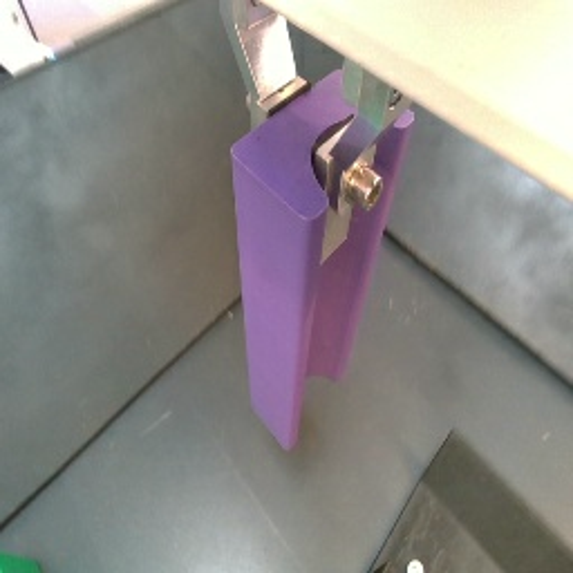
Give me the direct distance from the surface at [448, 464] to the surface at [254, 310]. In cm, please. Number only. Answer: 18.9
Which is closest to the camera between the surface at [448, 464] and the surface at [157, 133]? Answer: surface at [448, 464]
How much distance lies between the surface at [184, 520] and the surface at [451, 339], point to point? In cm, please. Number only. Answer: 27.1
